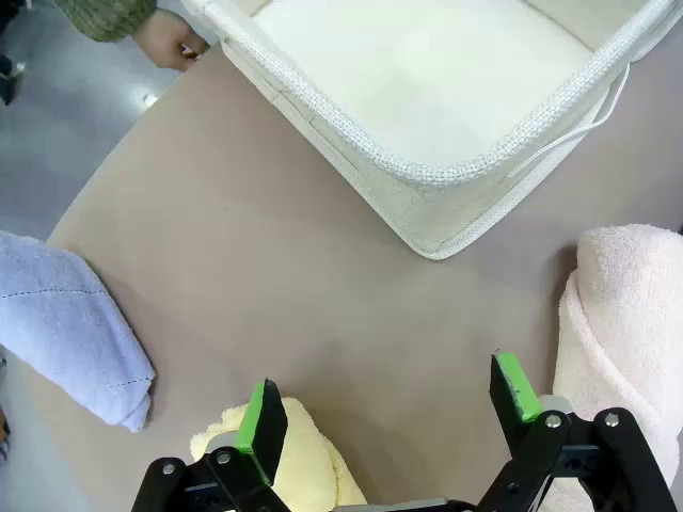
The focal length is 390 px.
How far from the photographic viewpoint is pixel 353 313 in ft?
0.786

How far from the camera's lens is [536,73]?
0.254 meters

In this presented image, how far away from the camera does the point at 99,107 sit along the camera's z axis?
4.049 ft

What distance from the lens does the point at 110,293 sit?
24.9cm

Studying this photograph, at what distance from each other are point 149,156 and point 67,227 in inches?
3.57

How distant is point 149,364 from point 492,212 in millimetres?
249

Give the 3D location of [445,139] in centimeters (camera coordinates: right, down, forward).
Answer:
(7.7, -8.6, 25.0)

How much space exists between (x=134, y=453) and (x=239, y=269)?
0.158 m

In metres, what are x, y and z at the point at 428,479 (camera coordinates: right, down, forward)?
(0.062, 0.140, 0.220)

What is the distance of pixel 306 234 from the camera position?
24.7cm

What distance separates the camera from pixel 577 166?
0.246m

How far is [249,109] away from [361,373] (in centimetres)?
19.9

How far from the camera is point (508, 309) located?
23.4 centimetres

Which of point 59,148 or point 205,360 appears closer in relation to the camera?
point 205,360

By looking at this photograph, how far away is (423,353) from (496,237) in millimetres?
91

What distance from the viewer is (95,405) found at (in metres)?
0.207

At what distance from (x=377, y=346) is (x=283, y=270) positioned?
7.6 cm

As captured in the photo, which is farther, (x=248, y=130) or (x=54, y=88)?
(x=54, y=88)

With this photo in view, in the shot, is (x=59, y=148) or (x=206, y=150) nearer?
(x=206, y=150)

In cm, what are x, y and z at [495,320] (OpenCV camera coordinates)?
(10.5, 3.6, 23.4)

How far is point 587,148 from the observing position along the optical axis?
0.247 metres
